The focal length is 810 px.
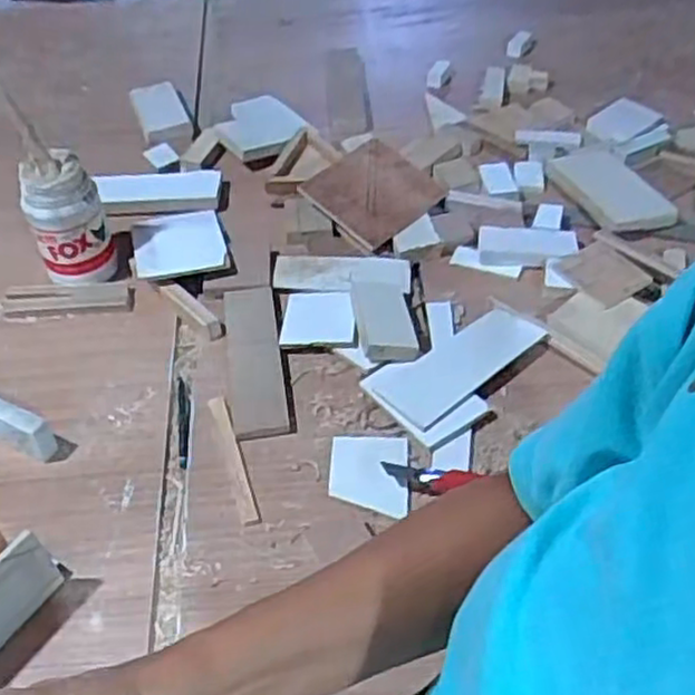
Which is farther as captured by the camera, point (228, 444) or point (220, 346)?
point (220, 346)

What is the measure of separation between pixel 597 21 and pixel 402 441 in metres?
0.81

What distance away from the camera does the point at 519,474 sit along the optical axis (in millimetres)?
398

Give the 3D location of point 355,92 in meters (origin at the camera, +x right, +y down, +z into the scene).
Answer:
(0.009, -0.359, 1.180)

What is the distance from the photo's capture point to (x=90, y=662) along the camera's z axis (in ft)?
1.95

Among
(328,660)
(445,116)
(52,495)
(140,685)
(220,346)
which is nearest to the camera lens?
(140,685)

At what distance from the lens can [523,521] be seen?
0.38 meters

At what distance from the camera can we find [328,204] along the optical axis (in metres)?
0.91

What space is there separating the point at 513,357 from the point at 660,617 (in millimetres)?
538

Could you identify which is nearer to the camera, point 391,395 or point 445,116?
point 391,395

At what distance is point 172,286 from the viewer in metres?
0.85

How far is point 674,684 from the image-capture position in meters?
0.24

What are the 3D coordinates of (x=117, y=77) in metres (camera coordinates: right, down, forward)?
(-0.359, -0.418, 1.278)

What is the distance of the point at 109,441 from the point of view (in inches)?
29.22

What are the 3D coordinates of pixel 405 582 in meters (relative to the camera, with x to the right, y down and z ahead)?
(0.027, 0.109, 0.369)

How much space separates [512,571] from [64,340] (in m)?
0.65

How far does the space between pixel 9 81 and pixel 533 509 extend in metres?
1.14

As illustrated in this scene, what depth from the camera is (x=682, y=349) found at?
0.29 m

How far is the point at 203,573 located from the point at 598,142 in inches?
27.95

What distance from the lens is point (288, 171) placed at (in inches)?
38.45

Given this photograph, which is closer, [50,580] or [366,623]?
[366,623]

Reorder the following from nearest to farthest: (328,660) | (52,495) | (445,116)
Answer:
1. (328,660)
2. (52,495)
3. (445,116)

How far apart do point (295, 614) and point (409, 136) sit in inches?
31.58
